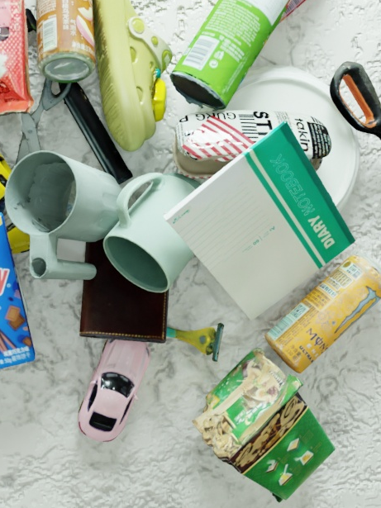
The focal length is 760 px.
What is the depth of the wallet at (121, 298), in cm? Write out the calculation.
Edges: (102, 241), (102, 338)
Actual span: about 10.6 cm
Apparent span = 338 - 241 = 97 px
Depth = focal length * actual span / apparent span = 760 * 10.6 / 97 = 83.1 cm
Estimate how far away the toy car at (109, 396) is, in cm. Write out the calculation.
Edges: (135, 341), (95, 440)
Actual span: about 11.7 cm
Apparent span = sqrt((135 - 95)^2 + (440 - 341)^2) = 107 px
Depth = focal length * actual span / apparent span = 760 * 11.7 / 107 = 83.1 cm
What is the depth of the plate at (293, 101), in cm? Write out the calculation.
Edges: (247, 75), (358, 171)
Actual span: about 16.2 cm
Apparent span = sqrt((358 - 247)^2 + (171 - 75)^2) = 147 px
Depth = focal length * actual span / apparent span = 760 * 16.2 / 147 = 83.8 cm
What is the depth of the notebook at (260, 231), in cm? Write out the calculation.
Edges: (207, 269), (322, 182)
Actual span: about 15.0 cm
Apparent span = sqrt((322 - 207)^2 + (269 - 182)^2) = 144 px
Depth = focal length * actual span / apparent span = 760 * 15.0 / 144 = 79.2 cm
